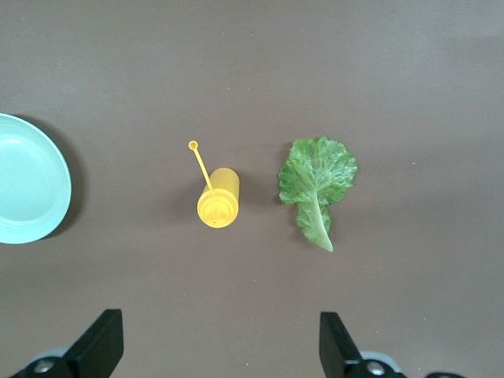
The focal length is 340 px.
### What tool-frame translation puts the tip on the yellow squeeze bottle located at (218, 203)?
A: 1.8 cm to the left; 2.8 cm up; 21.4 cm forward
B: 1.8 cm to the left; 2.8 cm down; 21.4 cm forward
A

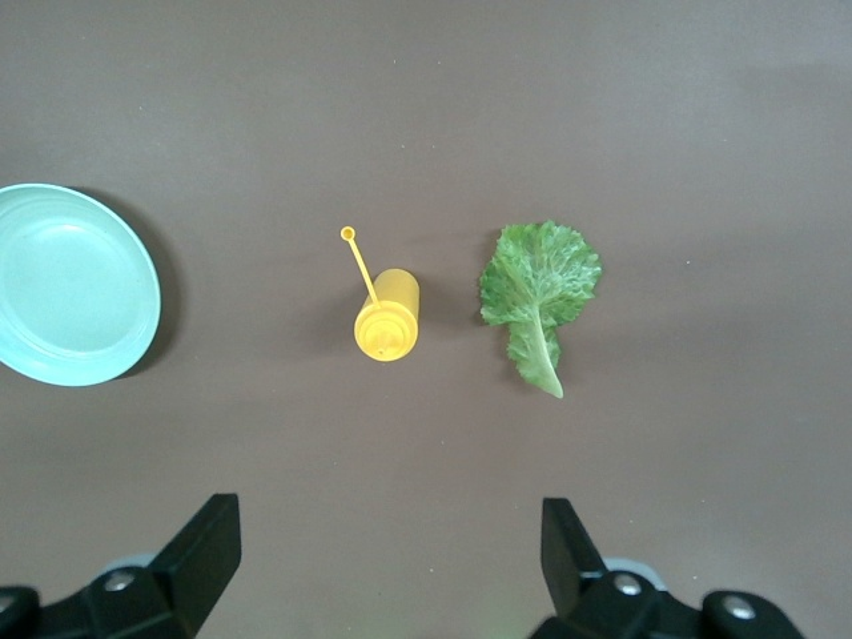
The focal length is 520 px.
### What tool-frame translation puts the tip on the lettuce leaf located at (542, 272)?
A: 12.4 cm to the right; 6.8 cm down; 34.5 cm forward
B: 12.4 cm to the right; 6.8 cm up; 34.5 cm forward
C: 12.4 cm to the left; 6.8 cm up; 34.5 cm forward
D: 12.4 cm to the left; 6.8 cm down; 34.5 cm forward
B

